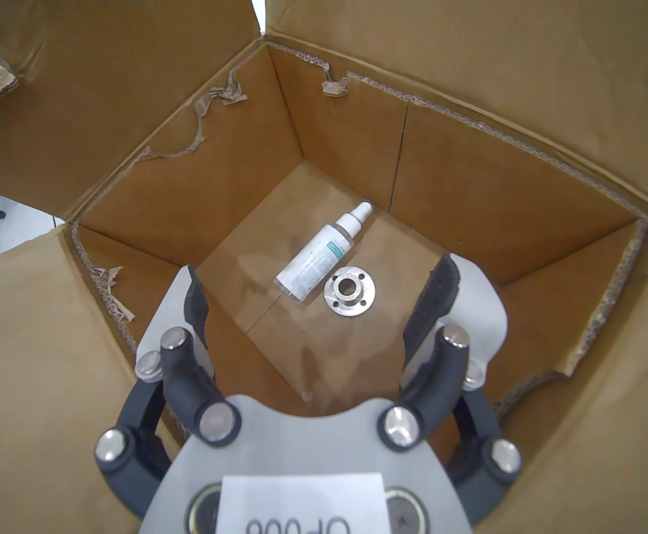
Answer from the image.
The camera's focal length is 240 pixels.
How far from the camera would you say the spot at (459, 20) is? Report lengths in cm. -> roughly 11.2 cm
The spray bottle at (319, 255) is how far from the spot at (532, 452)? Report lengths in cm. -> roughly 20.8 cm
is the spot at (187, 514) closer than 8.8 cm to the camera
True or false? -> true
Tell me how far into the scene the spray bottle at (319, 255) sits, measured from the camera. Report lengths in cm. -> roughly 25.9 cm
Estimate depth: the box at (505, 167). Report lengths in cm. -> roughly 13.9 cm
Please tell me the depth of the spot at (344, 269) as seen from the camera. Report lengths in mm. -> roughly 281 mm
